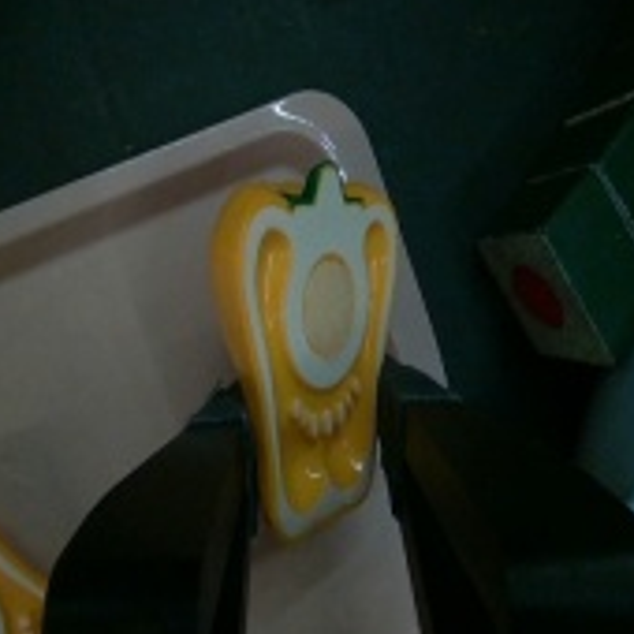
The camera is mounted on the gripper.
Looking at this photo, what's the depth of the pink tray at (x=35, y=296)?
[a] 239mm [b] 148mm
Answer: b
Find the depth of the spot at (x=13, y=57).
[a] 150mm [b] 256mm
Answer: a
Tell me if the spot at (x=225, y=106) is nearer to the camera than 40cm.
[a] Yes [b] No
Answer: a
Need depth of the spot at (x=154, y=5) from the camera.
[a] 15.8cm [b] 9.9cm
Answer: a
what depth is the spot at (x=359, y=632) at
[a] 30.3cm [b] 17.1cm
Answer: b
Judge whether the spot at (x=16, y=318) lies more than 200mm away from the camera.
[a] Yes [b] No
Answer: b
